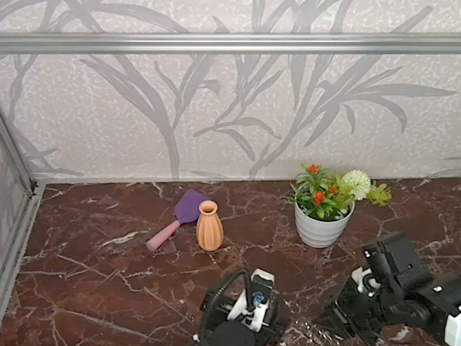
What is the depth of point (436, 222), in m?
1.16
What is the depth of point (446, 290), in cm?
58.9
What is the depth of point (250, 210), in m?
1.18
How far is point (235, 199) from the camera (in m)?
1.20
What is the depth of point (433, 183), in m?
1.24
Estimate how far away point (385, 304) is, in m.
0.68
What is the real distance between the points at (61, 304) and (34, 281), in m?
0.09
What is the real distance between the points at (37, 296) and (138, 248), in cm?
23.9
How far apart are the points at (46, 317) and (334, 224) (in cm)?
63.8
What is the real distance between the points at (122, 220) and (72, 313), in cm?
26.1
